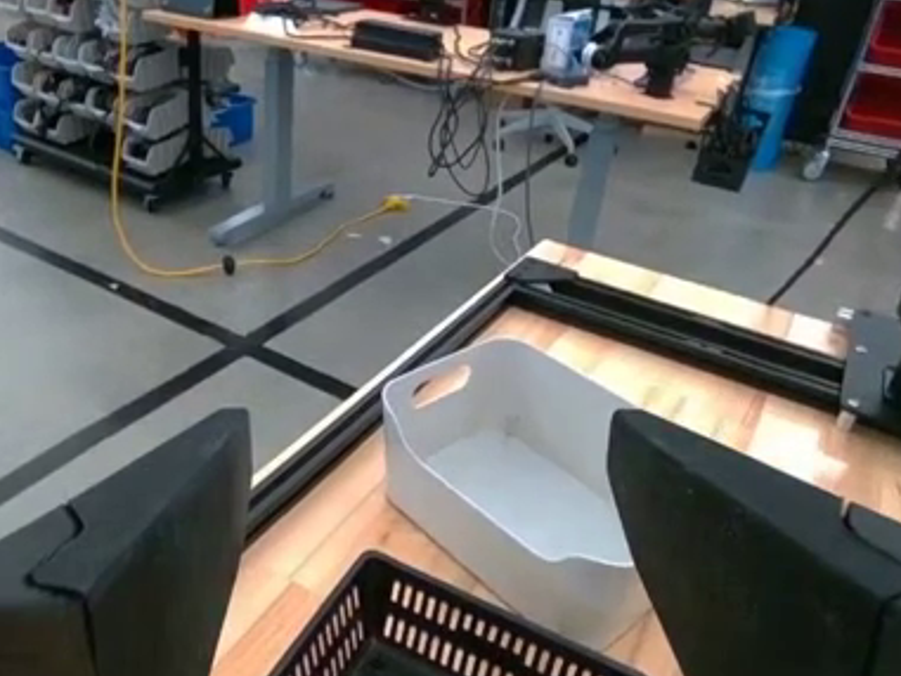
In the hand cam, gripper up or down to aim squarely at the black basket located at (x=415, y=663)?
down
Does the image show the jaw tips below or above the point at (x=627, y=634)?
above
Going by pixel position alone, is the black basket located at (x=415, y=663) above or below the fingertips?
below
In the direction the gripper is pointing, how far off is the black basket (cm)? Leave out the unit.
22.7
